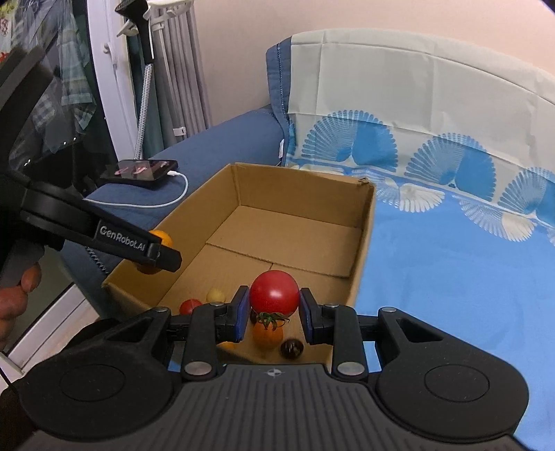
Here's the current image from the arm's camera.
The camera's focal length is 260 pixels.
Query: Depth estimate for the red tomato at <274, 293>, please. No need to be exact.
Result: Around 131 mm.
Query: Who's closer to the camera, the box at <364, 239> or the spot at pixel <433, 76>?
Result: The box at <364, 239>.
Query: What distance separates the spot at pixel <469, 201> from the camera? No need to be exact.
Result: Around 543 mm.
Query: Please report the distance between the lens and the spot at pixel <467, 301>. No need to be exact.
Result: Around 342 mm.
Query: Can you tell how far the spot at pixel <416, 203> is from the camera? No need to be exact.
Result: Around 558 mm.
Query: How far off is the spot at pixel <91, 240> from whoever took this picture? No need to be exact.
Result: Around 99 mm.
Query: I want to know how far the spot at pixel <219, 104> is from the camera. No need to be exact.
Result: Around 1032 mm.
